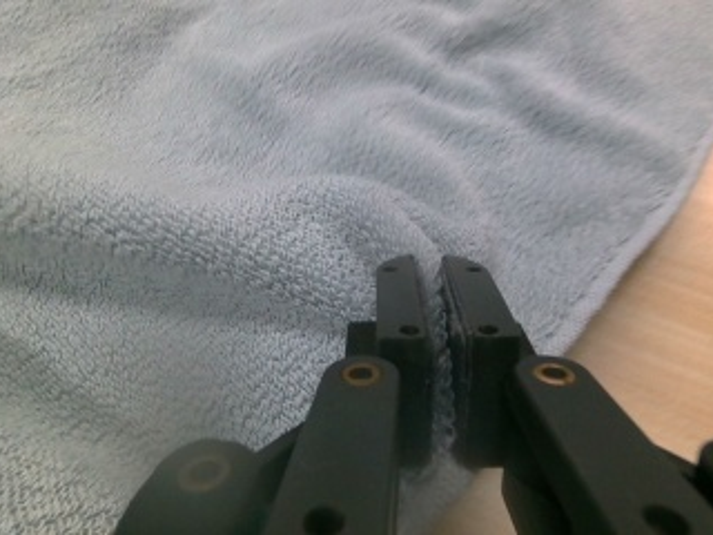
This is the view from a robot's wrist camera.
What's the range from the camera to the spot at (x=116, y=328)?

127 mm

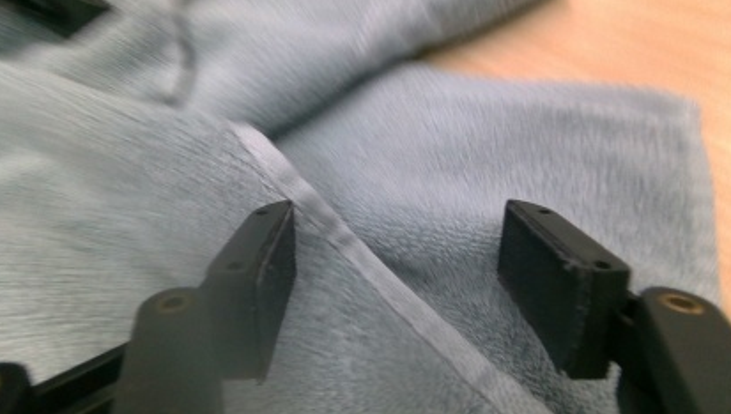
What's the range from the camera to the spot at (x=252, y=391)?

95 mm

